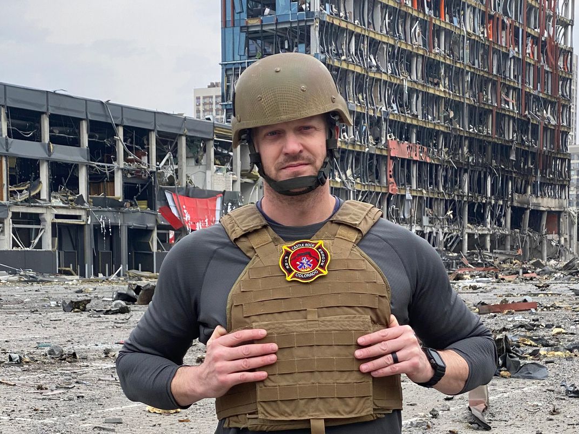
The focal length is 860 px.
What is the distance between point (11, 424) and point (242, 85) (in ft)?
16.4

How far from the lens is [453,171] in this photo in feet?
246

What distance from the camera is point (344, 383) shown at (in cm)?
241

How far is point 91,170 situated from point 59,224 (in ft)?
16.9

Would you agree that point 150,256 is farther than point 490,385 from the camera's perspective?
Yes

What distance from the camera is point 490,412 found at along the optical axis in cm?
717

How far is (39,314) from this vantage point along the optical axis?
17.6 m

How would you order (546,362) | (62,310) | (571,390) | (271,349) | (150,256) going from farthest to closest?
(150,256), (62,310), (546,362), (571,390), (271,349)

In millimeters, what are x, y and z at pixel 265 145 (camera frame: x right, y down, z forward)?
(-73, -221, 2654)

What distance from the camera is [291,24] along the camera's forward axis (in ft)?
201

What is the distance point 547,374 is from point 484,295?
49.6ft

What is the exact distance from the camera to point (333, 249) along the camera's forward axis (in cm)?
250

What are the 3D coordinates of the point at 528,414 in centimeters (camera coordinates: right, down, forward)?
(197, 163, 713)

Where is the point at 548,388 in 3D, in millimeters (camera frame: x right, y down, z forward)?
(2484, 1648, 8321)

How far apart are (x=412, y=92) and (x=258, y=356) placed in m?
69.1

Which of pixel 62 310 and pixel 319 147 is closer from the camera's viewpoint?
pixel 319 147

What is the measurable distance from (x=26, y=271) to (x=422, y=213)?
126ft

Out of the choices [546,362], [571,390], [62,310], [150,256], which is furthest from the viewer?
[150,256]

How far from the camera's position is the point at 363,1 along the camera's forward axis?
64744 mm

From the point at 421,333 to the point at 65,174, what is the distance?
4588 centimetres

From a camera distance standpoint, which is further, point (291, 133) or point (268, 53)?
point (268, 53)

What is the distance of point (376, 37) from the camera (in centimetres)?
6538

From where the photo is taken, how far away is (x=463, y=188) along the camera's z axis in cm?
7578
